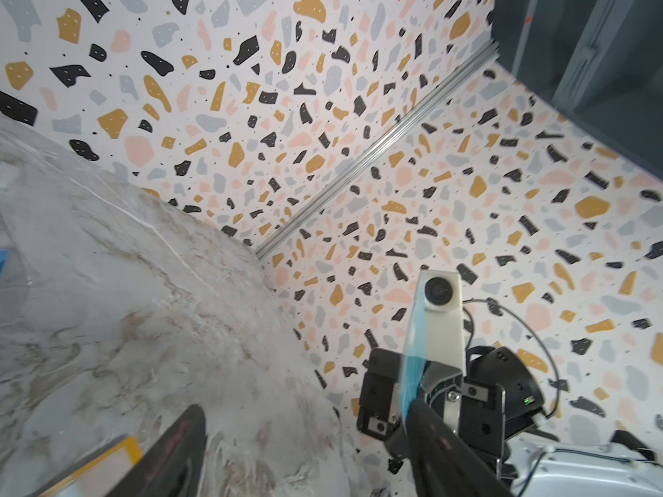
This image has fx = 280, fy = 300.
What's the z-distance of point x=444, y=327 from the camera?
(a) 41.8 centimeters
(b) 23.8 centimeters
b
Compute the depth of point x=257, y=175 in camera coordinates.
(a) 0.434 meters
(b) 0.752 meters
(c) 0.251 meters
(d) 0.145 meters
b
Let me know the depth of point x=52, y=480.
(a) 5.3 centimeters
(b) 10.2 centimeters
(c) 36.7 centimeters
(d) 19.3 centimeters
d
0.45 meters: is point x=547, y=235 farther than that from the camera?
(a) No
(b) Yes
b
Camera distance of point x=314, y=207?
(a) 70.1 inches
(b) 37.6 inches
b
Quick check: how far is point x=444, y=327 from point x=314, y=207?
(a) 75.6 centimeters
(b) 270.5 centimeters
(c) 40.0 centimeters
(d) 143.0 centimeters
a
